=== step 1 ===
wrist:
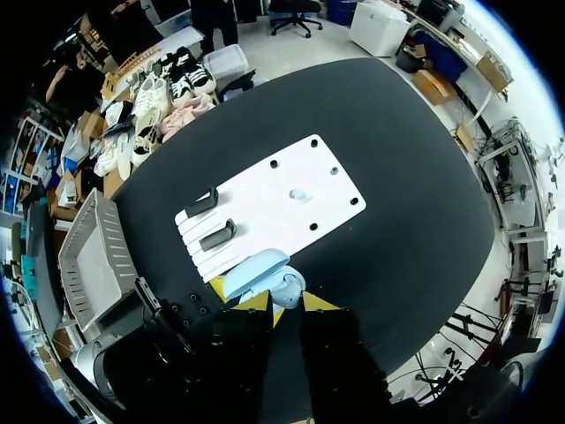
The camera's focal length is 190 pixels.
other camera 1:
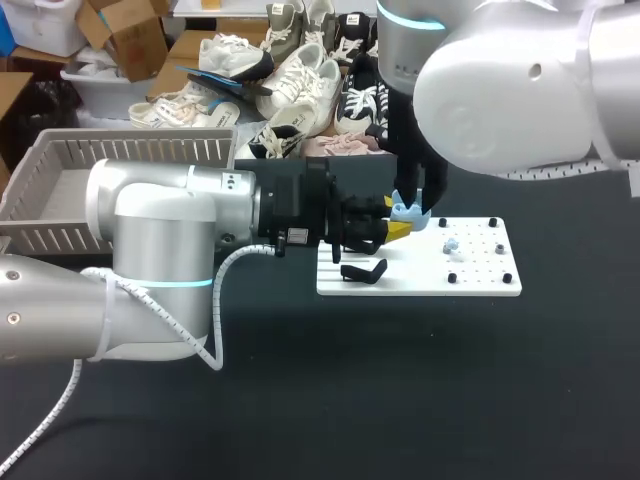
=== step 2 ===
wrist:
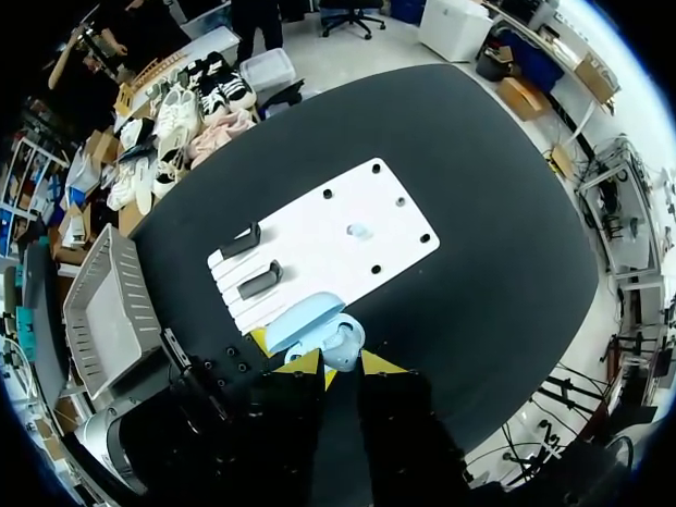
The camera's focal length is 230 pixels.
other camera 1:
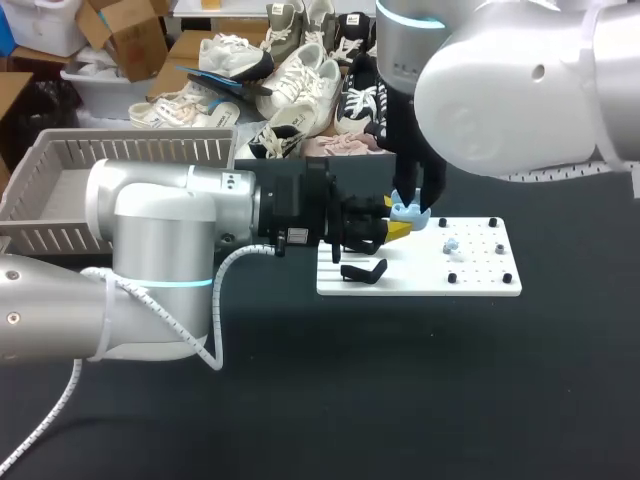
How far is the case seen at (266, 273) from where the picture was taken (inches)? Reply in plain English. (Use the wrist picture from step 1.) Somewhere near 4.2 inches.
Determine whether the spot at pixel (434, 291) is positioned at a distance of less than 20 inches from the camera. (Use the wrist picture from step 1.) yes
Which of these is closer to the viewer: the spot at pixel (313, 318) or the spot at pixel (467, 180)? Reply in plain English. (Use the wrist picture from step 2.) The spot at pixel (313, 318) sits closer.
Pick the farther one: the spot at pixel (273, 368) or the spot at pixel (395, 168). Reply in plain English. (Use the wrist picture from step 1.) The spot at pixel (395, 168) lies farther out.
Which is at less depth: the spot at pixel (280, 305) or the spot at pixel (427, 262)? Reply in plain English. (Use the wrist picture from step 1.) The spot at pixel (280, 305) is closer.
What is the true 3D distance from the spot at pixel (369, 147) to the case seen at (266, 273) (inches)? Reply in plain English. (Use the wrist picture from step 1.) About 12.7 inches.
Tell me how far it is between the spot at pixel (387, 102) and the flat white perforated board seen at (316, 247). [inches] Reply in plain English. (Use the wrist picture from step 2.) I get 11.9 inches.
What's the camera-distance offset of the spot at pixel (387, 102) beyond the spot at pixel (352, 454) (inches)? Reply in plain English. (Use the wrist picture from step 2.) The gap is 4.0 inches.
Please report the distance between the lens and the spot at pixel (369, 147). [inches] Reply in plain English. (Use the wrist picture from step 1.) About 12.4 inches.
